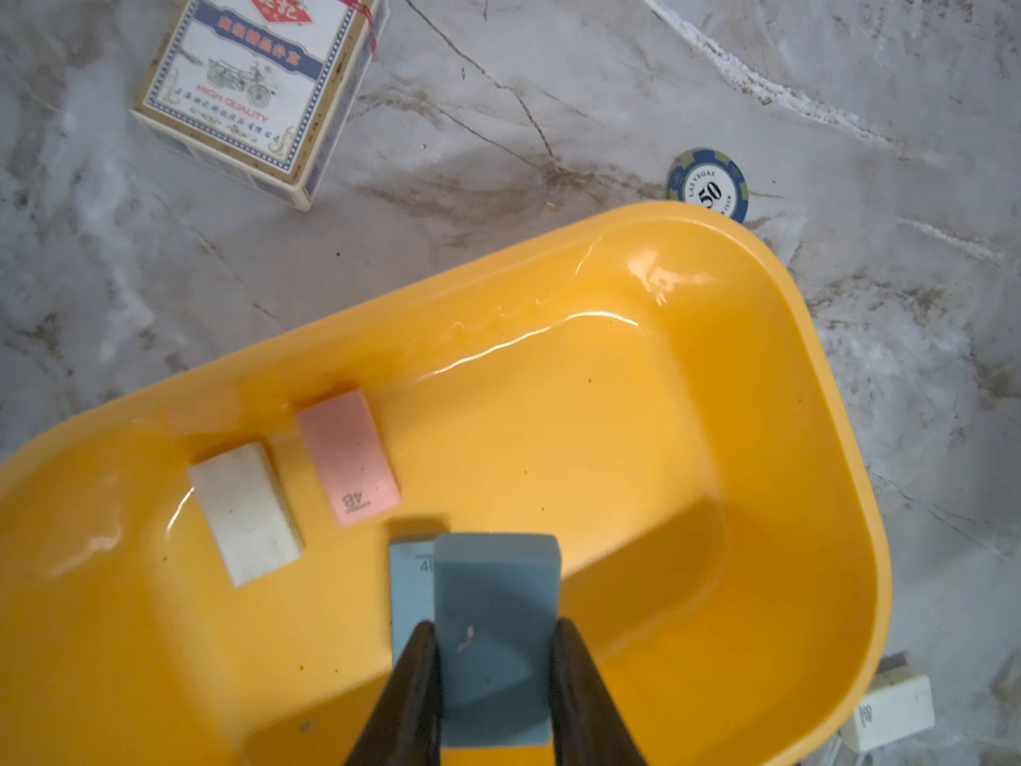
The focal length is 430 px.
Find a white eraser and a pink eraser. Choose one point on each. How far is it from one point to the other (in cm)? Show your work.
White eraser: pixel (247, 515), depth ≈ 15.4 cm
Pink eraser: pixel (350, 458), depth ≈ 15.6 cm
Gap across the image ≈ 4.0 cm
Depth gap = 15.6 - 15.4 = 0.2 cm
Distance = √(gap across the image² + depth gap²) = √(4.0² + 0.2²) = 4.0 cm
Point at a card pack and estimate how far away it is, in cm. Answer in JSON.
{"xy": [256, 85], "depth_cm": 15.1}
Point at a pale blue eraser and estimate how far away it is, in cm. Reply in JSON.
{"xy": [409, 583], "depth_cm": 15.8}
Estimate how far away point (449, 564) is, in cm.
7.9
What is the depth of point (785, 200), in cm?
20.4
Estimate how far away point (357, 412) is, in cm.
15.6
